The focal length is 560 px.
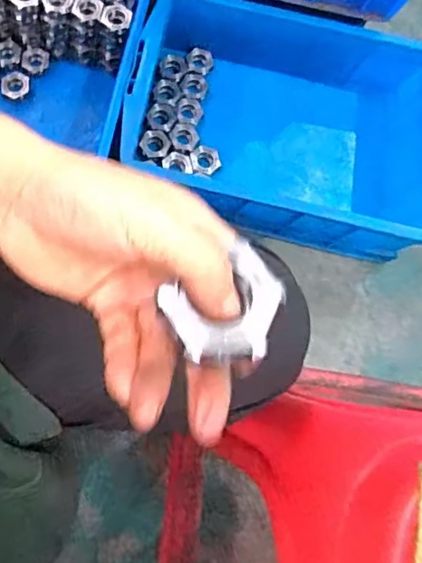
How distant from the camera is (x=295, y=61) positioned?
3.013 feet

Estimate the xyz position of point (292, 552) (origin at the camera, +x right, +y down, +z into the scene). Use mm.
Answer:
(47, 163, 435)

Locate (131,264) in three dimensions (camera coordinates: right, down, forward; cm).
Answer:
(-3.6, -0.9, 25.4)

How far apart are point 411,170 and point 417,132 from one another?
58 mm

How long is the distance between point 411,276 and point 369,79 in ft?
1.038

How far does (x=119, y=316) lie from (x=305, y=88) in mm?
835

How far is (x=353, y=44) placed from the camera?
2.749 ft

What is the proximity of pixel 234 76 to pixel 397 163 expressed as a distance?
0.296m

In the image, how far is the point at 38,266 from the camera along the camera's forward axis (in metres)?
0.243

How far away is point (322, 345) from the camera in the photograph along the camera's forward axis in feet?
2.882

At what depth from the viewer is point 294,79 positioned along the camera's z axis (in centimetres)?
97.7

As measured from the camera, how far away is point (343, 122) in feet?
3.116

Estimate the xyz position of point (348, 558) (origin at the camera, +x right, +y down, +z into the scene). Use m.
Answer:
(0.069, 0.140, 0.373)

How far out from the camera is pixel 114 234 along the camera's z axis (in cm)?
21.3

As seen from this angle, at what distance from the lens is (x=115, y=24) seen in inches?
29.58

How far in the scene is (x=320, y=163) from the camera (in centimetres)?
92.9

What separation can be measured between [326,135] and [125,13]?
403 millimetres
